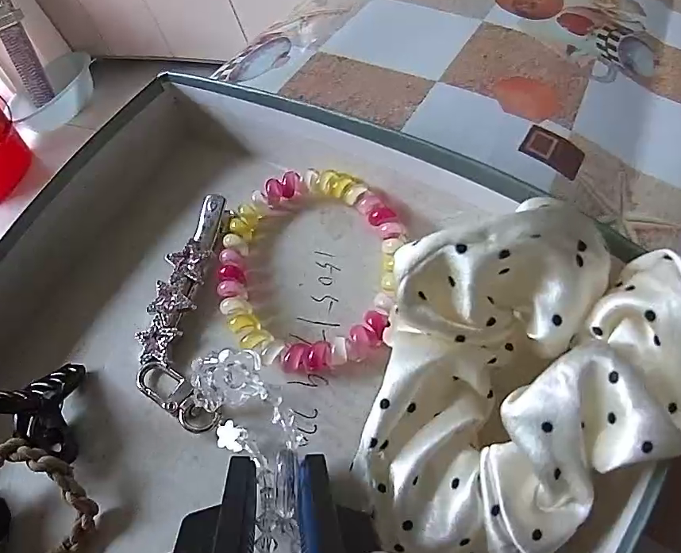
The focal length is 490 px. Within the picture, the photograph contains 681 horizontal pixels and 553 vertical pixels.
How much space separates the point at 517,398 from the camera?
0.313 ft

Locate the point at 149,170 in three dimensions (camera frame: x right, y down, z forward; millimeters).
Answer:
(-79, -47, 194)

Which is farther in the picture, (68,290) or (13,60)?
(13,60)

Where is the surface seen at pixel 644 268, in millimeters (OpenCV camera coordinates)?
(66, -4, 92)

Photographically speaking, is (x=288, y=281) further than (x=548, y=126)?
No

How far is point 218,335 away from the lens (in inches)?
5.92

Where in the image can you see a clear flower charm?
(234, 377)

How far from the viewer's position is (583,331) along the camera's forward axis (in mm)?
94

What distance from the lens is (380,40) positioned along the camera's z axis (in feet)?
0.756

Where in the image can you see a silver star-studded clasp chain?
(171, 317)

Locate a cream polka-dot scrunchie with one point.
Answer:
[532, 396]

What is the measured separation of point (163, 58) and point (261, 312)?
4.423 ft

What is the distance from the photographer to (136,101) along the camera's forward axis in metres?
0.177

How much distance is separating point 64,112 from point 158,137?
55.24 inches

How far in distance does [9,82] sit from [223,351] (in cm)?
167.0

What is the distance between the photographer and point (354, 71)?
21.8 cm

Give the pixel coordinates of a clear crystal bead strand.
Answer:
(277, 524)

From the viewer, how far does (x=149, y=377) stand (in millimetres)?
145

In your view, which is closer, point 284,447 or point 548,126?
point 284,447

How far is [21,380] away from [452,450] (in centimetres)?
15.5

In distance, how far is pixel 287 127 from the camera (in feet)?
0.548
